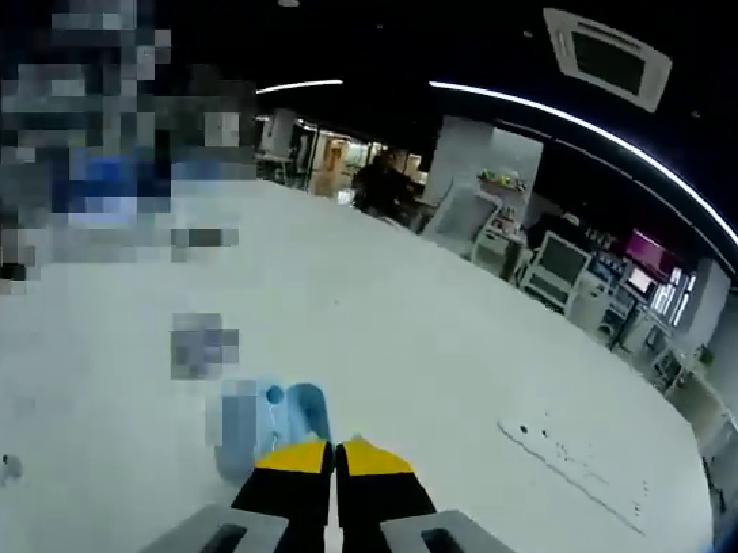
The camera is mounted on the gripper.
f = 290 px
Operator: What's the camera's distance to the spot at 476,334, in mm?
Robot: 300 millimetres
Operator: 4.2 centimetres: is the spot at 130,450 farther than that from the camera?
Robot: yes
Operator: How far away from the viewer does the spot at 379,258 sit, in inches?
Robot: 16.6 inches
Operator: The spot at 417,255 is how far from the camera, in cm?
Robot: 47.5 centimetres
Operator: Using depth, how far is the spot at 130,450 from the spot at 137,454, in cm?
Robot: 0.6 centimetres
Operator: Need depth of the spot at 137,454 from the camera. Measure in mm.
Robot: 95 millimetres
